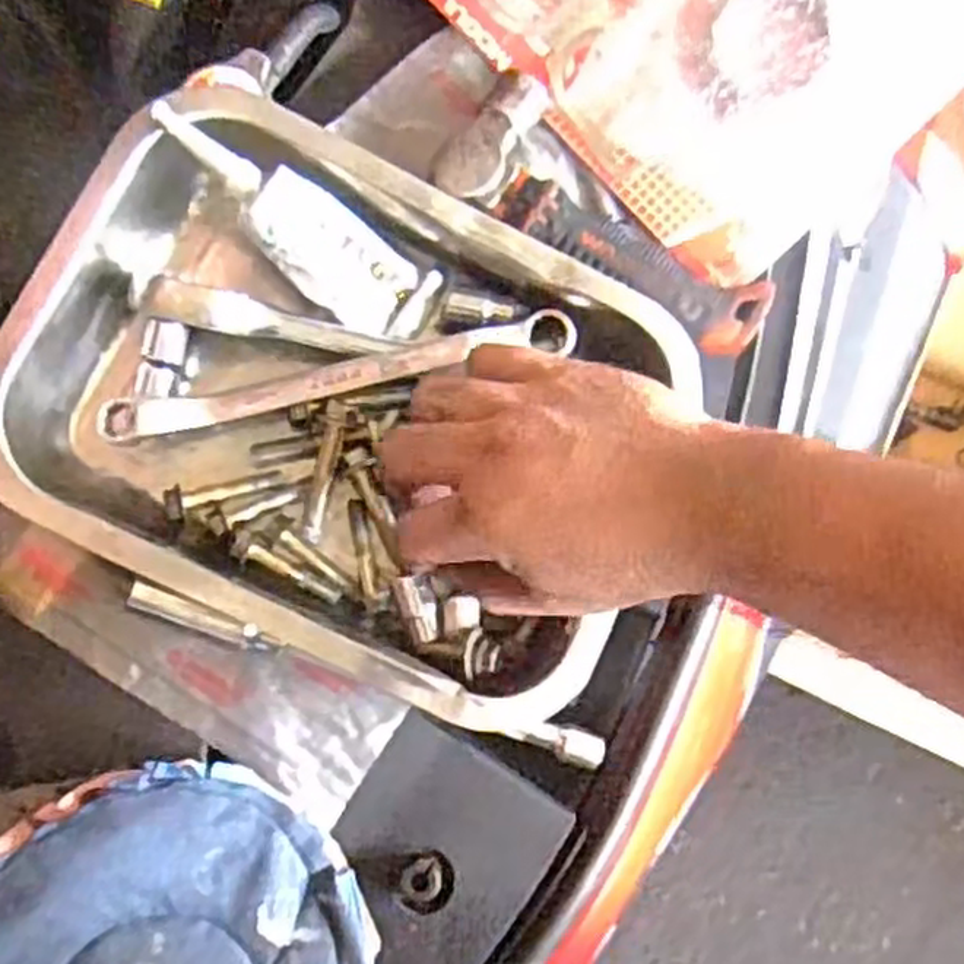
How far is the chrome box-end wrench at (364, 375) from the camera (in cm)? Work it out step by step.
Edge pixels: (97, 427), (574, 329)
Physical span across the view ≈ 19.8 cm
Span in the image = √((574 - 97)² + (427 - 329)²) = 487 px
Focal length ≈ 1020 px
Depth = focal length · physical span / span in the image = 1020 · 19.8 / 487 = 41.5 cm
